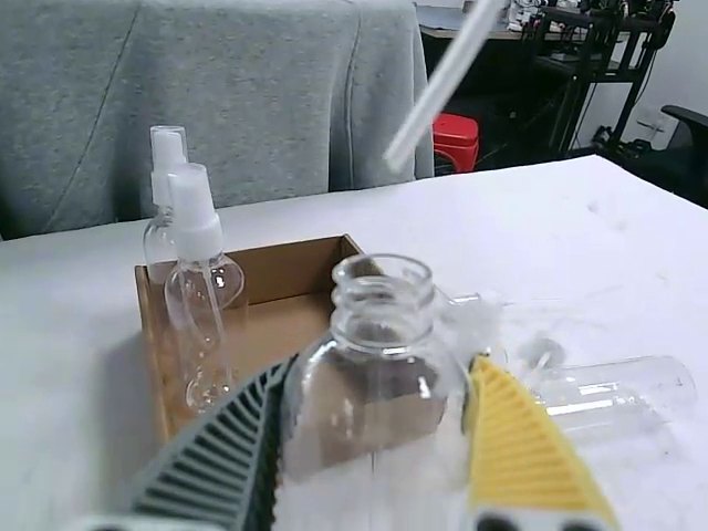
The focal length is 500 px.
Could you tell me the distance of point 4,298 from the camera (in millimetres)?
424

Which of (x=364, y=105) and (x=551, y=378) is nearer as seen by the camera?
(x=551, y=378)

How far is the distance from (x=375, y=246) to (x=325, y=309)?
137mm

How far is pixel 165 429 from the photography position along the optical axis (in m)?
0.293

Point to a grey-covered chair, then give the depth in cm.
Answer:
(222, 90), 53.1 cm

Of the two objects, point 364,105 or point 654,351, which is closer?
point 654,351

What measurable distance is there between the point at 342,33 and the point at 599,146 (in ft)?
7.183

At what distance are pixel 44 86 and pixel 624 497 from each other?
575 millimetres

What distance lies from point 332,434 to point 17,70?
50.5 cm

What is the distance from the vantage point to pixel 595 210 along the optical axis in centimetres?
63.9

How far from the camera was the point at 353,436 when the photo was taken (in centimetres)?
10.7

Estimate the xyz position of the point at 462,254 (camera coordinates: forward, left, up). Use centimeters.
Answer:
(53.8, -11.5, 1.3)

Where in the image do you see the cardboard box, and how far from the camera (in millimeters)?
(249, 252), 408 millimeters

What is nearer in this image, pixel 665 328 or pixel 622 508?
pixel 622 508

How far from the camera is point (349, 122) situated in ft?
2.115

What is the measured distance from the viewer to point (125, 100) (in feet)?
1.645

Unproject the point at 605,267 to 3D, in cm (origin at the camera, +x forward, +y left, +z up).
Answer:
(53.4, -26.5, 0.0)

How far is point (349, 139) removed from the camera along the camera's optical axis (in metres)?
0.659

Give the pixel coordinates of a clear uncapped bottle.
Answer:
[608, 392]

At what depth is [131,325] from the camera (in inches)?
15.79
